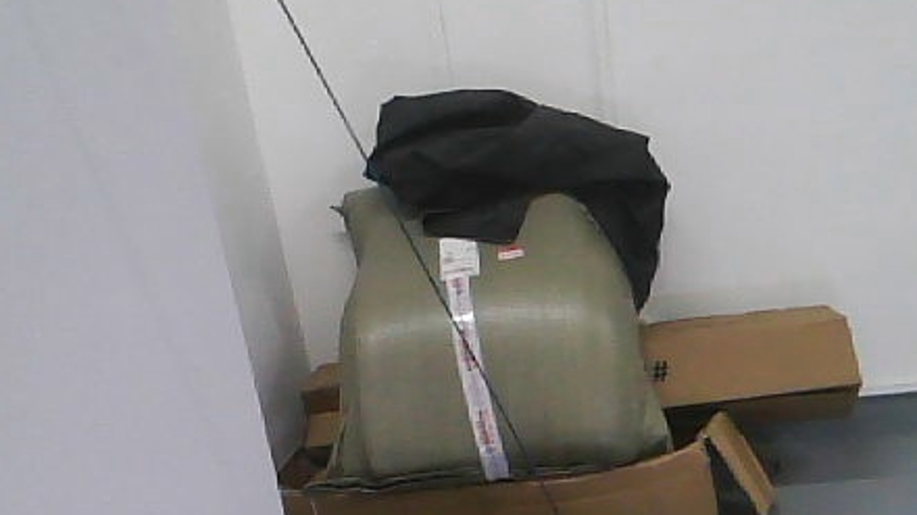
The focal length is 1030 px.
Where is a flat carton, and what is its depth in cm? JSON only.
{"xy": [747, 355], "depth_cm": 220.3}
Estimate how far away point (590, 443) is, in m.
1.903
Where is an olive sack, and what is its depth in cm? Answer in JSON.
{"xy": [497, 336], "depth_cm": 192.4}
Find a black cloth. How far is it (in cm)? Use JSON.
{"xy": [517, 146], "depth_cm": 205.7}
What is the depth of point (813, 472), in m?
2.395
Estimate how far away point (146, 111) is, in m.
1.264
